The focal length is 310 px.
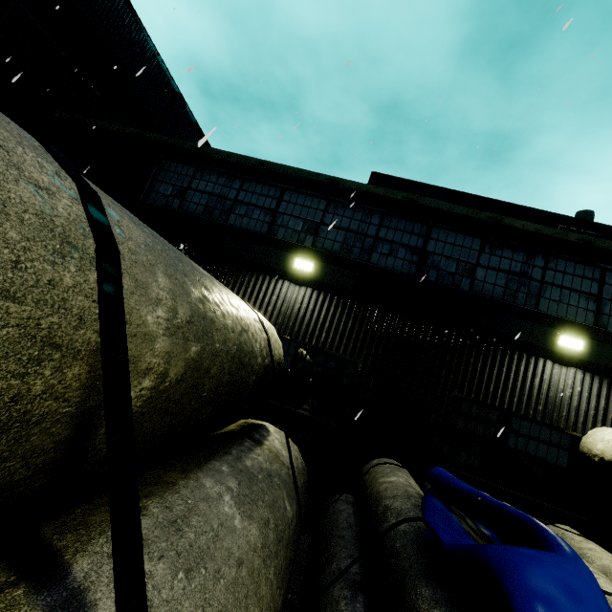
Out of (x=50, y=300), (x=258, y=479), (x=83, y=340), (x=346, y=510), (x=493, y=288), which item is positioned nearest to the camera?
(x=50, y=300)

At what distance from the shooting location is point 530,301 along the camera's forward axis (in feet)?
22.8

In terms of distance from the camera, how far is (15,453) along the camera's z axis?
3.35ft

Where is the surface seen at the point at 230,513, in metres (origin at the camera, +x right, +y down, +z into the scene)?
(-0.58, 1.59, 2.36)

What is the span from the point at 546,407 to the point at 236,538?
6.86m

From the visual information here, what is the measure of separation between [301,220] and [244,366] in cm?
558

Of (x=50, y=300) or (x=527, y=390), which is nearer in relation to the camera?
(x=50, y=300)

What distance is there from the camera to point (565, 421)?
6.23 meters

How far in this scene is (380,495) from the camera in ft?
14.9

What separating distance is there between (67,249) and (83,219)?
0.72 ft

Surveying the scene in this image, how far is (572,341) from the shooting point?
250 inches

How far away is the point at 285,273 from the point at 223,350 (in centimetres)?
512

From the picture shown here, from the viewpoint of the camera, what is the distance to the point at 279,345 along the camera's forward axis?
17.2 feet

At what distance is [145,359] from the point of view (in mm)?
1553

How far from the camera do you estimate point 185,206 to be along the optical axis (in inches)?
331

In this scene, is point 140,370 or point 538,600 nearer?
point 140,370

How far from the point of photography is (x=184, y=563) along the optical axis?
169 cm

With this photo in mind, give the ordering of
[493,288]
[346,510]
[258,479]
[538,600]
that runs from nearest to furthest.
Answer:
[538,600]
[258,479]
[346,510]
[493,288]

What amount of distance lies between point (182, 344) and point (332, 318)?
5461mm

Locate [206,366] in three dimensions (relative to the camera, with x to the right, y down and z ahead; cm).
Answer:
(-74, 45, 227)

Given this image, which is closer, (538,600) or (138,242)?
(138,242)

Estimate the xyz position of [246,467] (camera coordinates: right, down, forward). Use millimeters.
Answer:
(-620, 1671, 3174)

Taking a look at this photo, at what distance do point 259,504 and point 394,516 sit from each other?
78.6 inches
